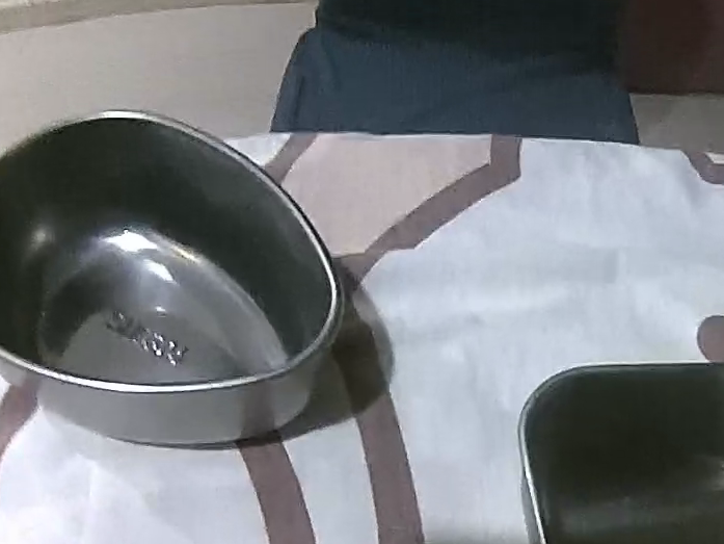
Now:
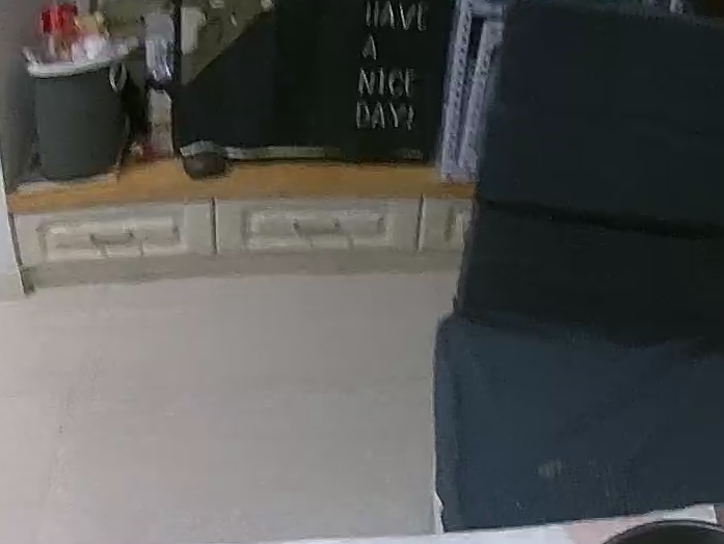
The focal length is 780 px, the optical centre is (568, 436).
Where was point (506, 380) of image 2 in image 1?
[355, 85]
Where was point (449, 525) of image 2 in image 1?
hidden
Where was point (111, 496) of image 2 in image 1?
hidden
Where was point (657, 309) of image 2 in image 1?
[530, 22]
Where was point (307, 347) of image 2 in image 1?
[220, 74]
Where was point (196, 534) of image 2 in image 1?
hidden
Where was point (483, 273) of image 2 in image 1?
out of view
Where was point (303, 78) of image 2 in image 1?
out of view
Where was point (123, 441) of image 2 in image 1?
hidden
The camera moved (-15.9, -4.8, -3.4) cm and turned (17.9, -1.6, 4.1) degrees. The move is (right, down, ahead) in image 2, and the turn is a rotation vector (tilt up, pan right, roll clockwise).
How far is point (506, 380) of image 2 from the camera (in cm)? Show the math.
Same point in image 1: (355, 85)
Lens distortion: too large to triangulate
Depth by eye ≈ 89.8 cm
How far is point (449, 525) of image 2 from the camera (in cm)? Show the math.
Same point in image 1: hidden, so can't triangulate
Depth by eye ≈ 73.7 cm
